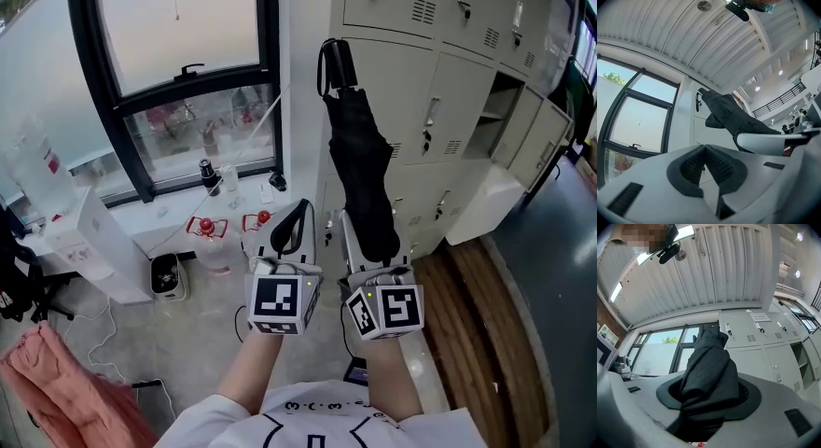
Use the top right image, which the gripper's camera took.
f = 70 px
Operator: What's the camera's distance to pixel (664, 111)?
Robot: 38.8in
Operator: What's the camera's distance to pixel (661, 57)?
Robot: 36.6in
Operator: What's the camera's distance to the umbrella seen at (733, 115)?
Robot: 5.5in
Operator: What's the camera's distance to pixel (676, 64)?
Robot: 44.9in
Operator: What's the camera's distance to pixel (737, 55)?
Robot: 48.8in
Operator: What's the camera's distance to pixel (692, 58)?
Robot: 48.5in
